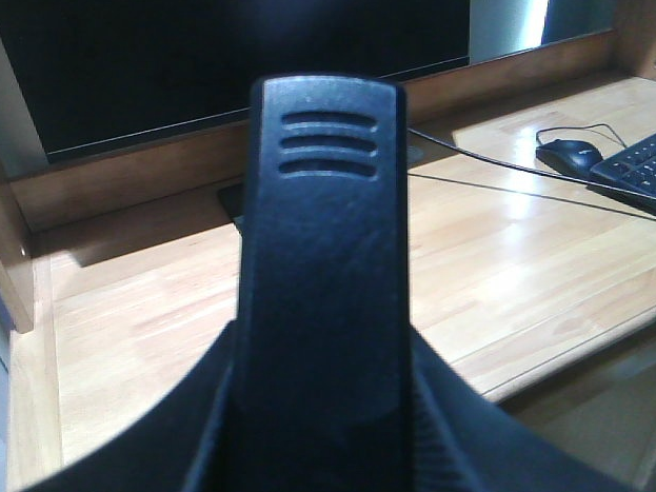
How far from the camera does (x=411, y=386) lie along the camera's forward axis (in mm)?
96

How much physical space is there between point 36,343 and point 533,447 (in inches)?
22.43

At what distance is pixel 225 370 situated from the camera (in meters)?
0.095

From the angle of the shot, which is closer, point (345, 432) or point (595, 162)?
point (345, 432)

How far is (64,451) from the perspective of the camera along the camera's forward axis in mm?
430

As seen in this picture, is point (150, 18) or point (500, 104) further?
point (500, 104)

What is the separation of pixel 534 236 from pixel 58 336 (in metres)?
0.547

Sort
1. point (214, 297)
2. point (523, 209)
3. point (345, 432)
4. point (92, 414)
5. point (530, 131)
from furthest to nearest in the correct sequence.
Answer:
point (530, 131) → point (523, 209) → point (214, 297) → point (92, 414) → point (345, 432)

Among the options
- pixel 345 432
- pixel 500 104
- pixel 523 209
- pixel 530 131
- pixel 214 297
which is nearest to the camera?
pixel 345 432

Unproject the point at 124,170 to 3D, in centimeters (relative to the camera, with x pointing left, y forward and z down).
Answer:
(29.4, 74.5, -11.0)

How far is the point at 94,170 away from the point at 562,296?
618 millimetres

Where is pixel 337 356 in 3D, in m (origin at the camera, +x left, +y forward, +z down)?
(-0.002, 0.094, 0.020)

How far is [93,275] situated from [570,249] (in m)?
0.566

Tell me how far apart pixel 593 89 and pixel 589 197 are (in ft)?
1.453

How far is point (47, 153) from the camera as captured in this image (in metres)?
0.530

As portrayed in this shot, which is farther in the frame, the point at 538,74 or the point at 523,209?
the point at 538,74

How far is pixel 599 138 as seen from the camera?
84.5 cm

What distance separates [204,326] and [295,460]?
474 millimetres

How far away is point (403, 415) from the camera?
93 millimetres

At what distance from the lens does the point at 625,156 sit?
2.370 feet

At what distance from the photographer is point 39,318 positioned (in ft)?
1.878

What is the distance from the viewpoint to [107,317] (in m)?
0.565

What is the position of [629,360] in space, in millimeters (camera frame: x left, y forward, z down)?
(-303, 539, 115)
